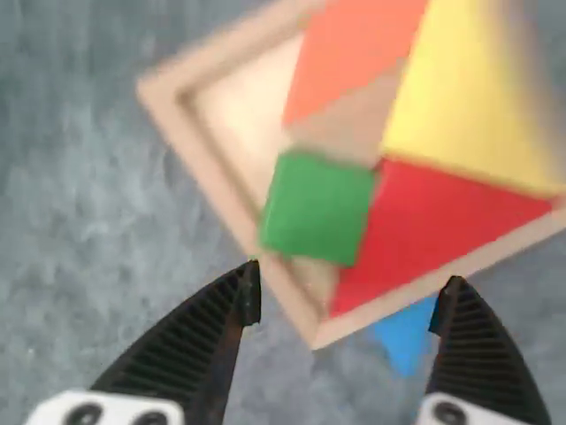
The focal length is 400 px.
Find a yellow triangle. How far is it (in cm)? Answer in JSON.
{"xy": [469, 98], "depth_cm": 13.7}
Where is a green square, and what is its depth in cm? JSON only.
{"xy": [314, 208], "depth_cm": 14.2}
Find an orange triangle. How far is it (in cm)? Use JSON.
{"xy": [354, 53], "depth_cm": 13.3}
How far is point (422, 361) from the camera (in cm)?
17.7
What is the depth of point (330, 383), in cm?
17.8
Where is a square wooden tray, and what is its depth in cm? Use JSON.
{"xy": [234, 202], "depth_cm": 14.5}
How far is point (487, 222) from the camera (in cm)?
14.9
